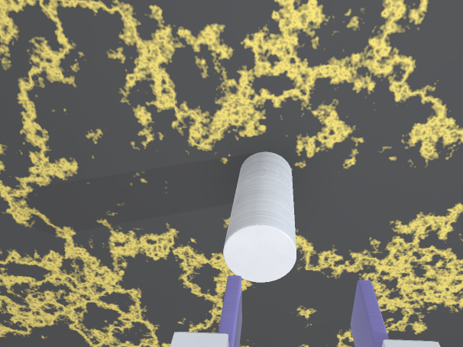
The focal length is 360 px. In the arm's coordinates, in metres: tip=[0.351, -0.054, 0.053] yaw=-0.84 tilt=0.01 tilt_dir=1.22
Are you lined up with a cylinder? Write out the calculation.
Cylinder: at (262, 220)
Spot straight below the gripper: (289, 148)
Offset right in the image: about -0.015 m
Offset up in the image: about -0.004 m
Image right, in the arm's axes = (cos(yaw), sin(yaw)) = (cos(-0.84), sin(-0.84)) = (0.667, -0.745)
Image up, in the arm's axes = (-sin(yaw), cos(yaw)) = (0.745, 0.667)
Move = offset right * image right + offset up * image up = -0.015 * (0.667, -0.745) + (-0.004) * (0.745, 0.667) = (-0.013, 0.009) m
Target = tip + move = (0.351, -0.054) + (-0.013, 0.009) = (0.338, -0.045) m
Distance to move = sqrt((-0.013)^2 + 0.009^2) = 0.016 m
Lined up (within 0.02 m)? 0.016 < 0.02, so yes
